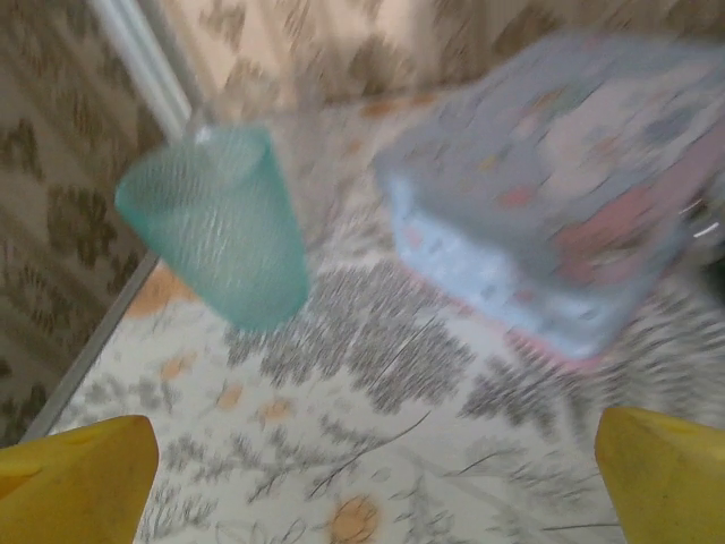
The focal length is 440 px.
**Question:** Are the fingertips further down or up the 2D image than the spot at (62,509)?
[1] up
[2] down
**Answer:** 1

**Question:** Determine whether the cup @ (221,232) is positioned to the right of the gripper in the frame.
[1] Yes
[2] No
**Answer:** 2

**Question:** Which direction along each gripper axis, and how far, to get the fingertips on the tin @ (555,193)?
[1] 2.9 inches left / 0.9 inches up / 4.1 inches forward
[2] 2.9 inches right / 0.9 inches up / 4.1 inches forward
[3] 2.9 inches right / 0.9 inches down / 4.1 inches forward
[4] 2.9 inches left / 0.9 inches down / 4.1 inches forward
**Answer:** 2

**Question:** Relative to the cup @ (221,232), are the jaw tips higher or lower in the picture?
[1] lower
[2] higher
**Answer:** 1

